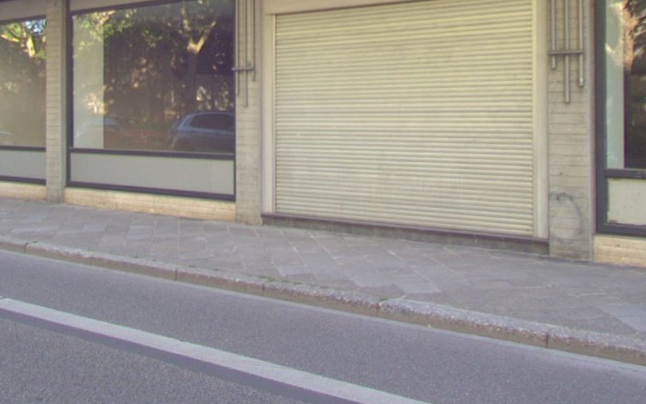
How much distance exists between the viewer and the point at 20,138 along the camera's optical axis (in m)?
16.5

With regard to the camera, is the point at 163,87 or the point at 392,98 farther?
the point at 163,87

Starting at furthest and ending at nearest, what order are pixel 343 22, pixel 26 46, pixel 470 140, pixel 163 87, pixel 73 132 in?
pixel 163 87, pixel 26 46, pixel 73 132, pixel 343 22, pixel 470 140

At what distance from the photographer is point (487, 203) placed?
8864 mm

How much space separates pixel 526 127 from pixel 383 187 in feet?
5.74

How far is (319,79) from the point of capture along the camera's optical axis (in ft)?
32.7

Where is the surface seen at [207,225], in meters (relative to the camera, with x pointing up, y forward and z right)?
(-0.30, 10.65, -1.48)

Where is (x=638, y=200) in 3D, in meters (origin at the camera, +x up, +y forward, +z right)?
(0.04, 8.04, 2.83)

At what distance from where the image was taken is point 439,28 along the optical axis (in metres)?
9.01

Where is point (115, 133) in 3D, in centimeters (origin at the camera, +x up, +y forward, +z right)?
(151, 1860, -474)

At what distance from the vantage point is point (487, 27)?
8687mm

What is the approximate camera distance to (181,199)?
1129 cm

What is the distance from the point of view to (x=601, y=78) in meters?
8.10

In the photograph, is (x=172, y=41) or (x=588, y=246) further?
(x=172, y=41)

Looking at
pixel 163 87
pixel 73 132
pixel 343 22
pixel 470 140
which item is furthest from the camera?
pixel 163 87

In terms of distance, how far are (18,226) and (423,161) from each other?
210 inches

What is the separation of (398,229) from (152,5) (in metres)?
4.78

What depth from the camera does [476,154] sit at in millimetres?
8910

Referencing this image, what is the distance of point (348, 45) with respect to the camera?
9641 mm

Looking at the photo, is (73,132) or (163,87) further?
(163,87)

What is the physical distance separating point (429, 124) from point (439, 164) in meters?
0.43

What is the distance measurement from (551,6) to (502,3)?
0.55 m

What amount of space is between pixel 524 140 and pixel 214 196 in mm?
4202
